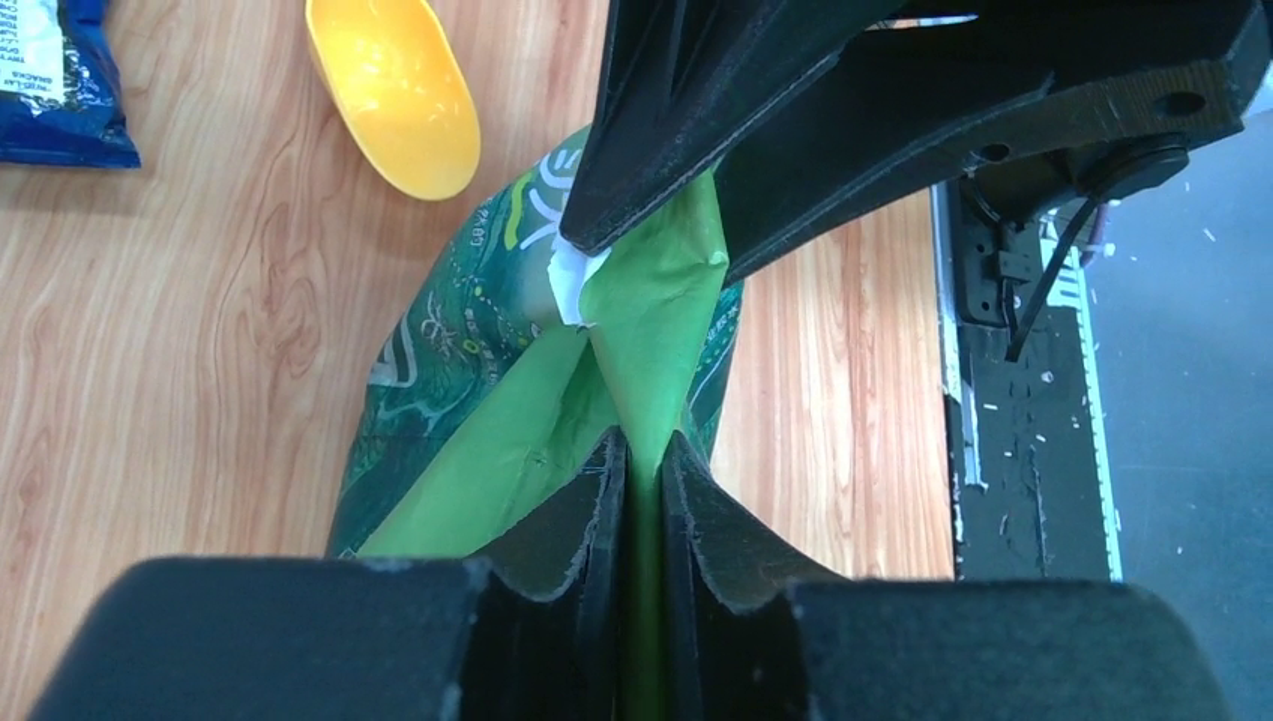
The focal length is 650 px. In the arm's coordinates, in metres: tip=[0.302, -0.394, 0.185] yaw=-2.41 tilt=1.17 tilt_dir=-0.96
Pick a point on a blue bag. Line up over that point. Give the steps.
Blue bag: at (63, 128)
Spot straight below the gripper: (641, 442)
Gap right in the image ~ -0.190 m
Gap up in the image ~ 0.122 m
Image right, in the arm's axes = (cos(yaw), sin(yaw)) = (cos(-2.41), sin(-2.41)) = (-0.744, -0.668)
Image up, in the arm's axes = (-sin(yaw), cos(yaw)) = (0.668, -0.744)
Move = gap right * image right + gap up * image up = -0.190 * (-0.744, -0.668) + 0.122 * (0.668, -0.744) = (0.223, 0.036) m
Target = tip + move = (0.302, -0.394) + (0.223, 0.036) = (0.525, -0.358) m
Length of the move = sqrt(0.223**2 + 0.036**2) = 0.226 m
Already lined up (within 0.02 m)? 0.226 >= 0.02, so no
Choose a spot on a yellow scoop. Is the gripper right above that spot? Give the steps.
Yellow scoop: at (377, 38)
Spot straight below the gripper: (641, 442)
Gap right in the image ~ -0.094 m
Gap up in the image ~ 0.209 m
Image right, in the arm's axes = (cos(yaw), sin(yaw)) = (cos(-2.41), sin(-2.41)) = (-0.744, -0.668)
Image up, in the arm's axes = (-sin(yaw), cos(yaw)) = (0.668, -0.744)
Move = gap right * image right + gap up * image up = -0.094 * (-0.744, -0.668) + 0.209 * (0.668, -0.744) = (0.210, -0.093) m
Target = tip + move = (0.302, -0.394) + (0.210, -0.093) = (0.512, -0.487) m
Length of the move = sqrt(0.210**2 + (-0.093)**2) = 0.230 m
Lined up (within 0.02 m)? 0.230 >= 0.02, so no
